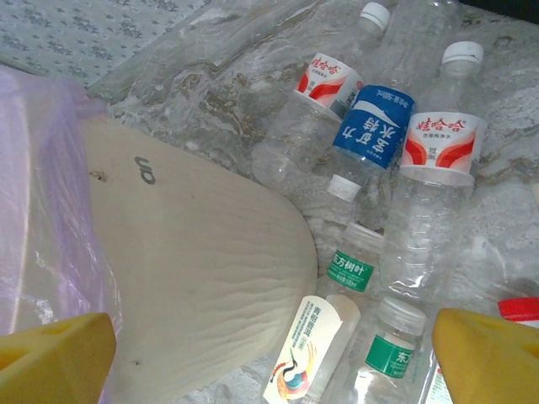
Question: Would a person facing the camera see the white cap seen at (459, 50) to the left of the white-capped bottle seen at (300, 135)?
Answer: yes

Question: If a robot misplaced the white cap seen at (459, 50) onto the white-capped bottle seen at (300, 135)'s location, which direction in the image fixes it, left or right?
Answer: right

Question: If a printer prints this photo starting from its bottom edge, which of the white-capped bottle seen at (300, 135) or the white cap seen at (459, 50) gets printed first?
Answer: the white-capped bottle

